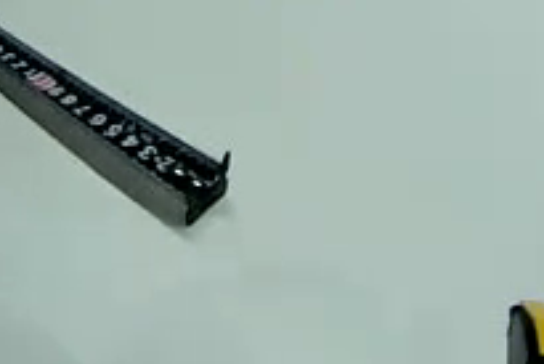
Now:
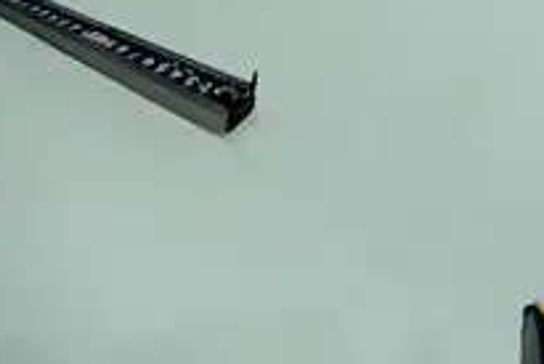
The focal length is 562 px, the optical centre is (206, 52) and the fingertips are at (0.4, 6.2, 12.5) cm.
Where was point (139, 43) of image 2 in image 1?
[90, 94]
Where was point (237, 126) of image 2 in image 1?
[199, 217]
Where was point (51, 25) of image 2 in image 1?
out of view
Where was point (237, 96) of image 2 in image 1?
[201, 184]
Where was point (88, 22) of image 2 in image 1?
[36, 59]
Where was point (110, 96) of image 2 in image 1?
[54, 160]
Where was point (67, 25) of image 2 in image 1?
[12, 60]
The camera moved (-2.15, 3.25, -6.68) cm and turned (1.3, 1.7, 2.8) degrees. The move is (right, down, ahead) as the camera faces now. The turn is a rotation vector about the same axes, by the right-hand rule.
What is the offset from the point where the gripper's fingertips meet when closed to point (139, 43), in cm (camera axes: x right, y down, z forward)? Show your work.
Same point in image 1: (90, 94)
Lens distortion: small
Without the rotation = (90, 94) rotated by (-1.3, -1.7, -2.8) degrees = (75, 113)
Disparity in y = 113 - 43 = 70 px
Pixels from centre = 113 - 52 = 61 px
Depth = (focal length * move down - pixels from centre * move ahead) / disparity = (562 * 3.25 - 61 * (-6.68)) / 70 = (1826.5 - (-407.48)) / 70 = 2233.98 / 70 = 31.9 cm
Right of the camera = (x - centre x) * depth / focal length = (139 - 206) * 31.9 / 562 = -3.8 cm
Down from the camera = (y - centre y) * depth / focal length = (43 - 52) * 31.9 / 562 = -0.5 cm
Offset = (right, down, depth) - fingertips = (-3.8, -0.5, 31.9) - (0.4, 6.2, 12.5) = (-4.2, -6.7, 19.4) cm
Is that point where the fingertips would close? no
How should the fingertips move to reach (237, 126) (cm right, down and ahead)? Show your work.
Same point in image 1: (199, 217)
Lens distortion: small
Without the rotation = (199, 217) rotated by (-1.3, -1.7, -2.8) degrees = (191, 232)
Disparity in y = 232 - 126 = 106 px
Pixels from centre = 232 - 52 = 180 px
Depth = (focal length * move down - pixels from centre * move ahead) / disparity = (562 * 3.25 - 180 * (-6.68)) / 106 = (1826.5 - (-1202.4)) / 106 = 3028.9 / 106 = 28.6 cm
Right of the camera = (x - centre x) * depth / focal length = (237 - 206) * 28.6 / 562 = 1.6 cm
Down from the camera = (y - centre y) * depth / focal length = (126 - 52) * 28.6 / 562 = 3.8 cm
Offset = (right, down, depth) - fingertips = (1.6, 3.8, 28.6) - (0.4, 6.2, 12.5) = (1.2, -2.4, 16.1) cm
Is that point where the fingertips would close? no
